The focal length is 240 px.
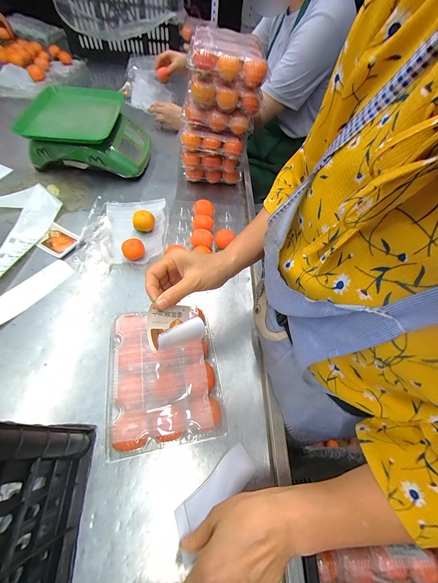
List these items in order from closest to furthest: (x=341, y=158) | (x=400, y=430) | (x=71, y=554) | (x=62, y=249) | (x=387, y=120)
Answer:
(x=387, y=120) < (x=341, y=158) < (x=400, y=430) < (x=71, y=554) < (x=62, y=249)

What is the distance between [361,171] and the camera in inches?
6.84

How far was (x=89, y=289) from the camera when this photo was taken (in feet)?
1.608

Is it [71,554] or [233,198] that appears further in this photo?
[233,198]

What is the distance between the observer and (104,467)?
0.336 m

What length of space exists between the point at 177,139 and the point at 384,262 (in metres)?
0.855

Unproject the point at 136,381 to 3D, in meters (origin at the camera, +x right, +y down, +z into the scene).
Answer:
(-0.125, 0.135, 0.357)

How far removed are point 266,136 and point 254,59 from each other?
1.496 feet

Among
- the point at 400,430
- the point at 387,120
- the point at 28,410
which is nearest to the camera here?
the point at 387,120

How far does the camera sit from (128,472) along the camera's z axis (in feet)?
1.100

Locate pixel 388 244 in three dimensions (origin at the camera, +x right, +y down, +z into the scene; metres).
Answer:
(0.112, -0.031, 0.157)

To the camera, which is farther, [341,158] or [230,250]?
[230,250]

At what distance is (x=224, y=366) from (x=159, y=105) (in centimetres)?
88.9

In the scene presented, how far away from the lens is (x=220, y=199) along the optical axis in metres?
0.658

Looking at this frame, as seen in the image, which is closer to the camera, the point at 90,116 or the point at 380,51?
the point at 380,51

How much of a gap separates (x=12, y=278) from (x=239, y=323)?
48.1 centimetres

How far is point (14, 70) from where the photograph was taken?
105.4cm

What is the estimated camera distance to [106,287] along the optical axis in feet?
1.628

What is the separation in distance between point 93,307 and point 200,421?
297 millimetres

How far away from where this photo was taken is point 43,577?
0.254 meters

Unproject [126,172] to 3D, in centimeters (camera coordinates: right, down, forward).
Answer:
(-25.9, -33.4, 66.5)

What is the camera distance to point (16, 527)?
0.699ft

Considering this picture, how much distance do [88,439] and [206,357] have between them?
204 mm
